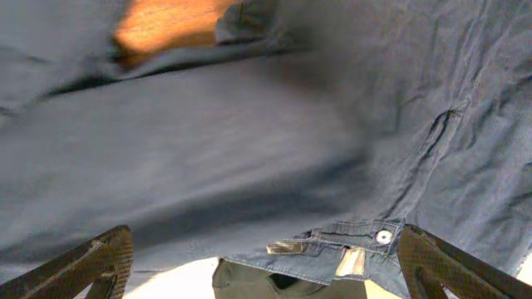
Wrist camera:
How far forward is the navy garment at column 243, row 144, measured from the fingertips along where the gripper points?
~6.9 inches.

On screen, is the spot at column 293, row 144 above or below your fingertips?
Above.

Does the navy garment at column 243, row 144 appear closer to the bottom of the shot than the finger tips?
No.

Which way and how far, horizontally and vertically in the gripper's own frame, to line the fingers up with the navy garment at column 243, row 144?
Left by 0.9 inches / down by 1.5 inches.

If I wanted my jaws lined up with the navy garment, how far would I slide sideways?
Left by 0.9 inches.

